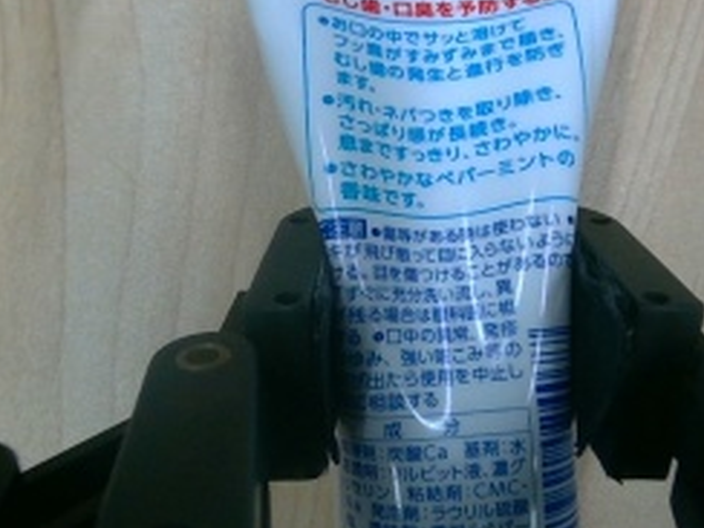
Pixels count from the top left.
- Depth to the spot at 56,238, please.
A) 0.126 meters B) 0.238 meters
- A)
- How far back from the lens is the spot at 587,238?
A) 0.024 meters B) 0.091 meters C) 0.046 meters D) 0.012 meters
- B)
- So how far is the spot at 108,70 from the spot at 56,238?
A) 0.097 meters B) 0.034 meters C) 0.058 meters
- B)
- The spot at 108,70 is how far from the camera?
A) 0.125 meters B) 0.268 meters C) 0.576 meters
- A)
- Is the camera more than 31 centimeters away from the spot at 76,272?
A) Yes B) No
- B)
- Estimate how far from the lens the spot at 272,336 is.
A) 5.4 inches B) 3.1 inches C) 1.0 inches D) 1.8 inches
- B)
